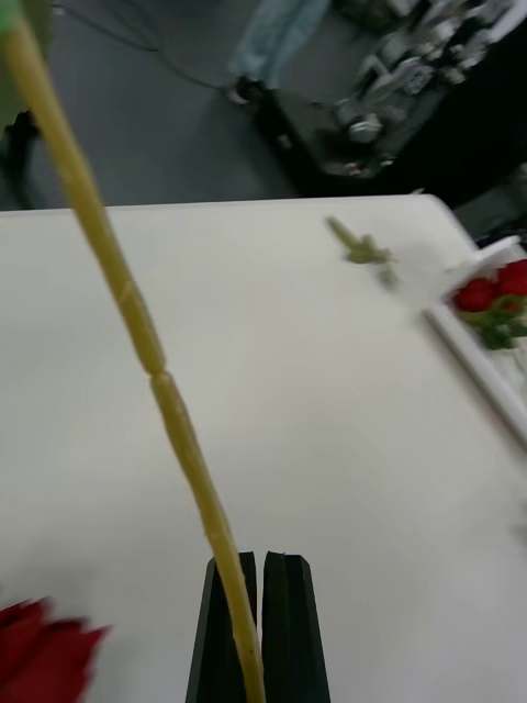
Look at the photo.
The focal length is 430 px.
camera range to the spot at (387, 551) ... 0.45 m
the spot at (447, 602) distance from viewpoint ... 0.46 m
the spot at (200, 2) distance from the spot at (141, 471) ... 3.42 m
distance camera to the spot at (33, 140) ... 1.25 m
